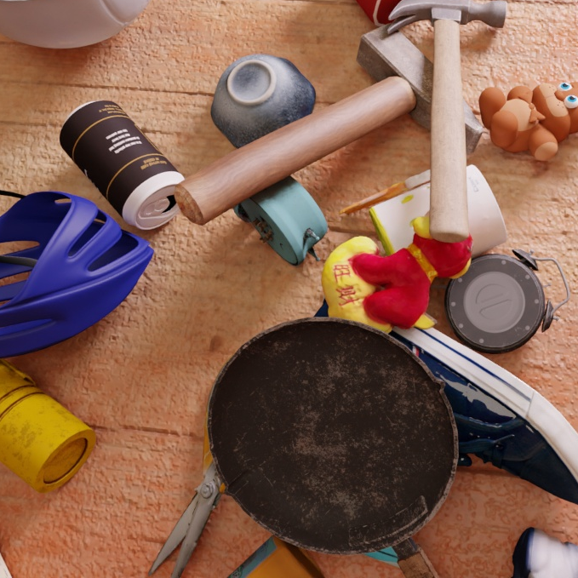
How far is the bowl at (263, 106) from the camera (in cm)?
79.8
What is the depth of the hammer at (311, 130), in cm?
72.1
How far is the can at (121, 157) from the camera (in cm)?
78.1
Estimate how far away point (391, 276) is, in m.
0.62
